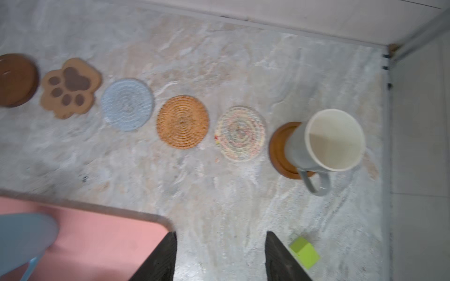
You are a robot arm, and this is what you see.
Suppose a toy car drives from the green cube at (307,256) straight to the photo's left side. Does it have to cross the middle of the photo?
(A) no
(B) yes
(B) yes
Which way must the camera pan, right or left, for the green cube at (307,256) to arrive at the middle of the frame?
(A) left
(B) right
(B) right
